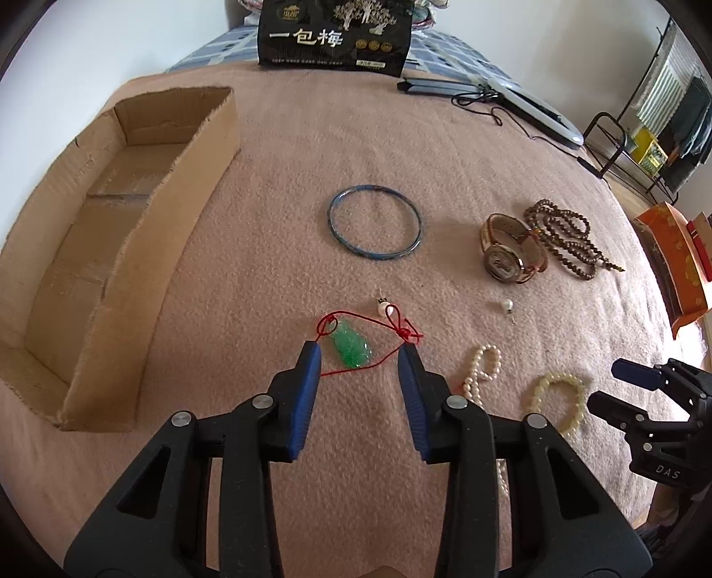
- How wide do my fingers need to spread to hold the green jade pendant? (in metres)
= 0.016
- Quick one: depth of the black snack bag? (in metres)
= 0.299
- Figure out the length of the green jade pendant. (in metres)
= 0.029
